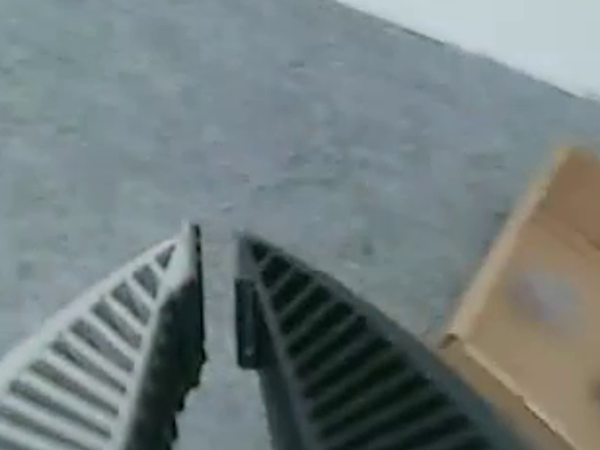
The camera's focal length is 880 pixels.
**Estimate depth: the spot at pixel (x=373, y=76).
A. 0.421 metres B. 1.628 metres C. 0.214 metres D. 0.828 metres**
A

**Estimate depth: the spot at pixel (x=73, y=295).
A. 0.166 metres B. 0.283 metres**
B

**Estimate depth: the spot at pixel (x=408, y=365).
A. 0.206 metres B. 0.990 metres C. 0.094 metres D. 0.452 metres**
C

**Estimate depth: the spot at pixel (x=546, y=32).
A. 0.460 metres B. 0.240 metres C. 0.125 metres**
A

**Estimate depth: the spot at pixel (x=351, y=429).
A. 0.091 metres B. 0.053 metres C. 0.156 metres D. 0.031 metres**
A

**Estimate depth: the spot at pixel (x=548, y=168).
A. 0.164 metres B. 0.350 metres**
B

